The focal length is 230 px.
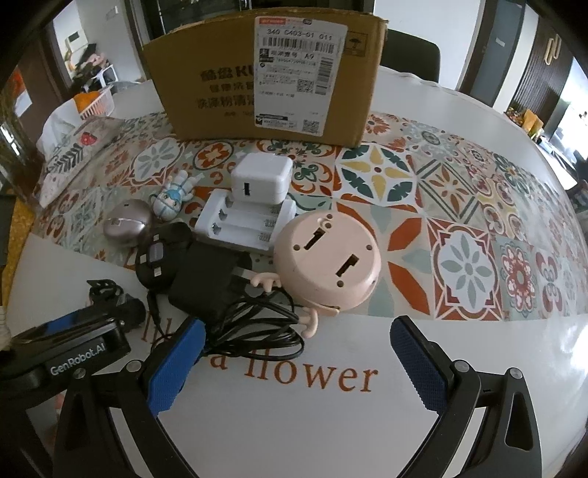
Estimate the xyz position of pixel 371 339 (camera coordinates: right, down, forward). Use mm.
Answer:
(53, 61, 146)

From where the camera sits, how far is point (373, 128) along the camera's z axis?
25.4 centimetres

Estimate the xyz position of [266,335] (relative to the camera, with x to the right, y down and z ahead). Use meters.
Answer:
(-0.020, 0.054, 0.143)

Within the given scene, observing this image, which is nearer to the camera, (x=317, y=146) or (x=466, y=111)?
(x=317, y=146)

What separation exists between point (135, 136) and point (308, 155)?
31.2 cm

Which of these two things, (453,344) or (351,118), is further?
(351,118)

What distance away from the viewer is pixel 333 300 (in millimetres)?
127

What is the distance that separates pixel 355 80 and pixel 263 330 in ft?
0.707

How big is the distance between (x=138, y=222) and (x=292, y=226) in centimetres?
14.0

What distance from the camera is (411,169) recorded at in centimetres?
22.0

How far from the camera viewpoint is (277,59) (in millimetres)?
140

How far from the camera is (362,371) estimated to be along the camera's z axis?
137mm

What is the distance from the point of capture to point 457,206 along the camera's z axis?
0.648 ft

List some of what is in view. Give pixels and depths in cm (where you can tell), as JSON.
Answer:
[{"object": "cardboard box", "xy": [265, 77], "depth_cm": 15.8}, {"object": "pink round toy", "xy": [326, 264], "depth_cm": 13.2}, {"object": "white battery charger", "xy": [242, 224], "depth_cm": 18.0}, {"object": "patterned table runner", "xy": [459, 206], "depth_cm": 19.8}, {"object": "charger cord", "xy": [257, 327]}, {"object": "small blue-white figurine", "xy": [172, 199], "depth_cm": 17.7}]

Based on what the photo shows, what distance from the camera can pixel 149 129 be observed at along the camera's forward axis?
280 millimetres

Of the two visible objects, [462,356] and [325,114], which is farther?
[325,114]

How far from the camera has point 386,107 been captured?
287 millimetres

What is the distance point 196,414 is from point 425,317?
187 mm
